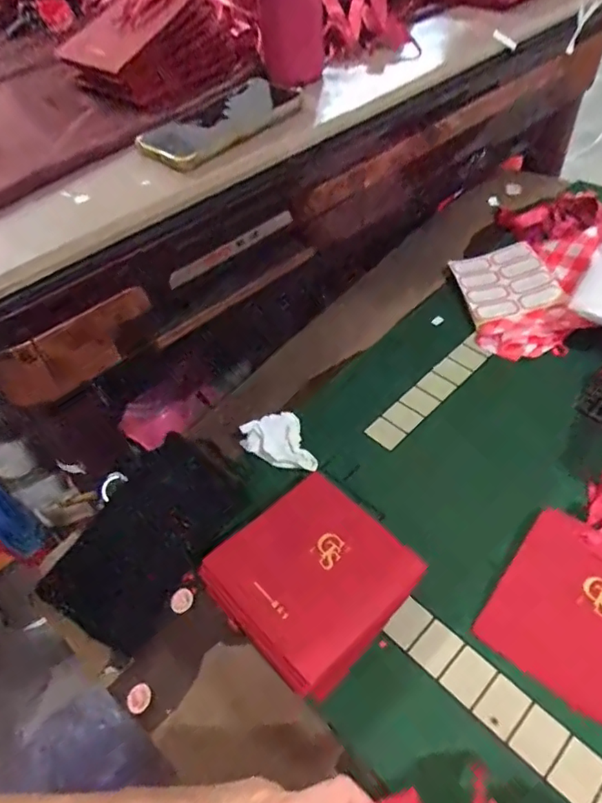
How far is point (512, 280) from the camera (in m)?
0.71
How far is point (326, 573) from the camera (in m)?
0.46
